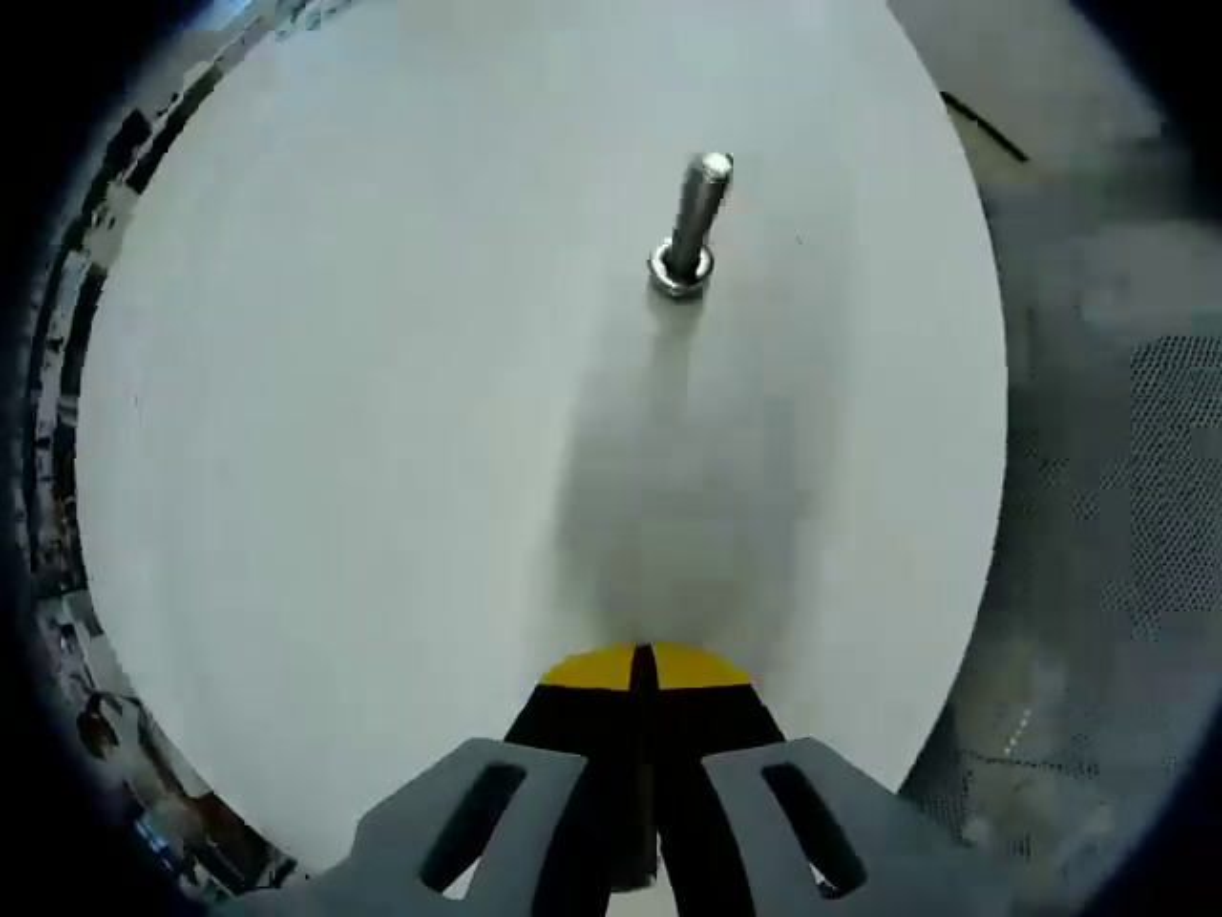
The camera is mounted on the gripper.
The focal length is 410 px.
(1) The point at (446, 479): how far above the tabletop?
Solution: 0.0 inches.
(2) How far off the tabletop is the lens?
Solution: 5.1 inches.
